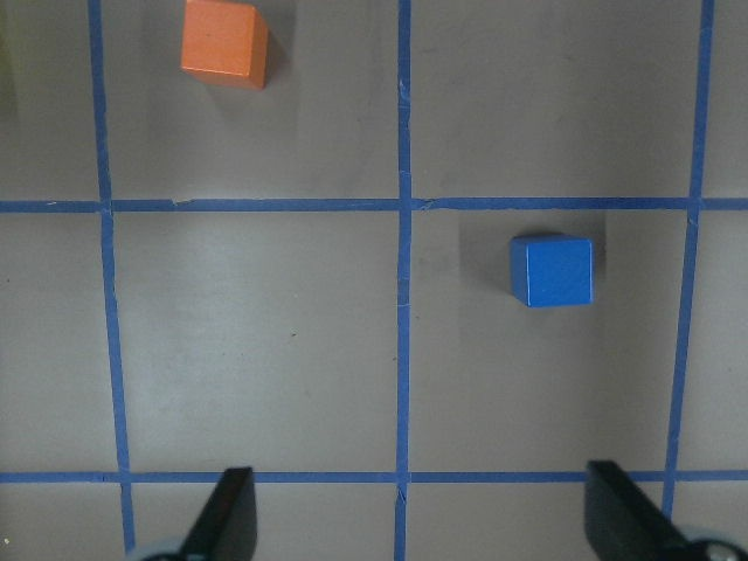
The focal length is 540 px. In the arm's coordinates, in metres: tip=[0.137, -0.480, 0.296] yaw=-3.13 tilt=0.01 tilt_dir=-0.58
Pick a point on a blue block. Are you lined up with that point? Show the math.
Blue block: pixel (552, 265)
Going straight down, the gripper lands at: (395, 318)
Gap right in the picture ≈ 0.116 m
Gap up in the picture ≈ 0.047 m
Picture right, in the arm's axes = (cos(yaw), sin(yaw)) = (cos(-3.13), sin(-3.13)) = (-1.000, -0.012)
Picture up, in the arm's axes = (-sin(yaw), cos(yaw)) = (0.012, -1.000)
Move = gap right × picture right + gap up × picture up = 0.116 × (-1.000, -0.012) + 0.047 × (0.012, -1.000) = (-0.115, -0.048) m
Target = tip + move = (0.137, -0.480) + (-0.115, -0.048) = (0.022, -0.528) m
Length of the move = √((-0.115)² + (-0.048)²) = 0.125 m
Lined up (within 0.02 m)? 0.125 ≥ 0.02, so no
